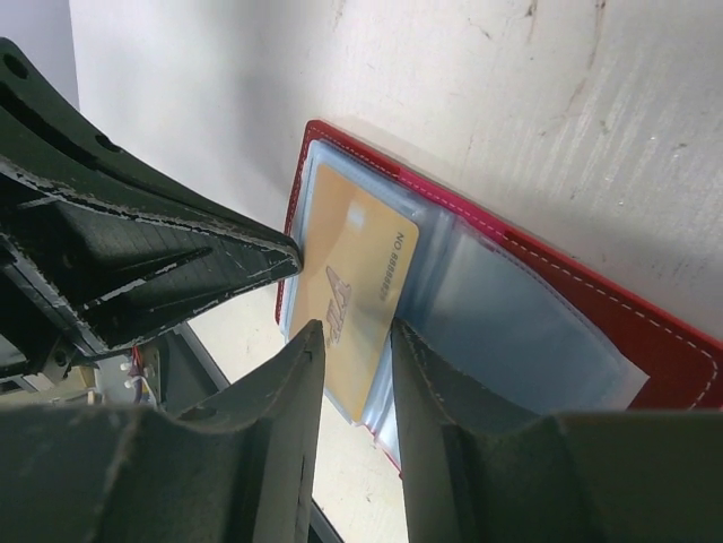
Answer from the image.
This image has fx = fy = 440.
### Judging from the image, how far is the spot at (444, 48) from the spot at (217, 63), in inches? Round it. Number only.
6

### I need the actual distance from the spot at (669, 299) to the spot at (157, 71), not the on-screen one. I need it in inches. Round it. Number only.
13

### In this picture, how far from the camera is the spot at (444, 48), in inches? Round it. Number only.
5

